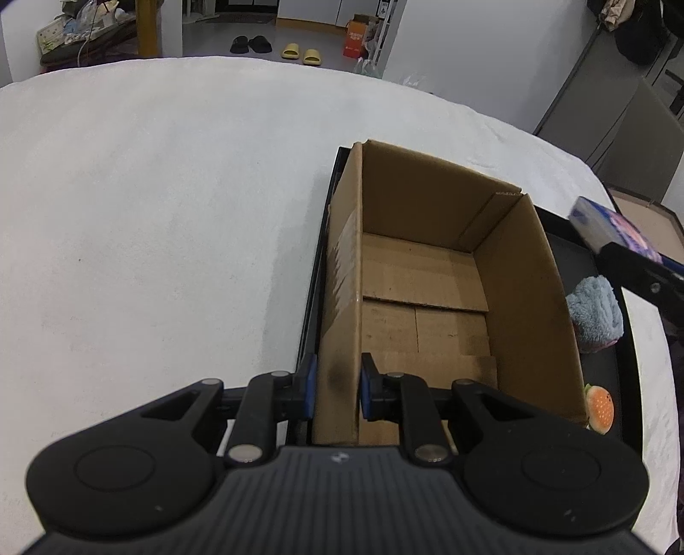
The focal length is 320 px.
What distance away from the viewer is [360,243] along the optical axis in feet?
0.513

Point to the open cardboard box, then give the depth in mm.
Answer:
[428,273], 265 mm

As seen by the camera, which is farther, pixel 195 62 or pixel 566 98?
pixel 566 98

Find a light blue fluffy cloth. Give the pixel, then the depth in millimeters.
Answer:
(597, 305), 245 millimeters

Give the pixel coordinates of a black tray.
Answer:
[599, 265]

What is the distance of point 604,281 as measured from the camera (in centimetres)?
25.7

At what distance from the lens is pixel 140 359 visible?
20.4 centimetres

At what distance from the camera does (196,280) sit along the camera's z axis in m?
0.249

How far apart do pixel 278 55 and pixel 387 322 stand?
1.961 m

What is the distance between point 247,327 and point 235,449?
18.4 cm

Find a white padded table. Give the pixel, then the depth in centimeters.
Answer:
[171, 214], 27.9 centimeters

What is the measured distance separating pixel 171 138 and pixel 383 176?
0.295 meters

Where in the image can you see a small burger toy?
[601,408]

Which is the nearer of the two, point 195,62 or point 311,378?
point 311,378

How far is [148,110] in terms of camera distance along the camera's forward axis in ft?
1.210

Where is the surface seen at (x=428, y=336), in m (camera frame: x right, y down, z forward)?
(0.071, 0.043, 0.240)

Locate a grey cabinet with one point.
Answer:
[616,117]

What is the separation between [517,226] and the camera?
22.9 centimetres

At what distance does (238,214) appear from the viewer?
29.4 centimetres

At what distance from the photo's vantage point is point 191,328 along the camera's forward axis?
227mm

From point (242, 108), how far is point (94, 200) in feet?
0.811

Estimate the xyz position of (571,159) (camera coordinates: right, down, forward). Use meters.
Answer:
(0.560, -0.294, 0.571)
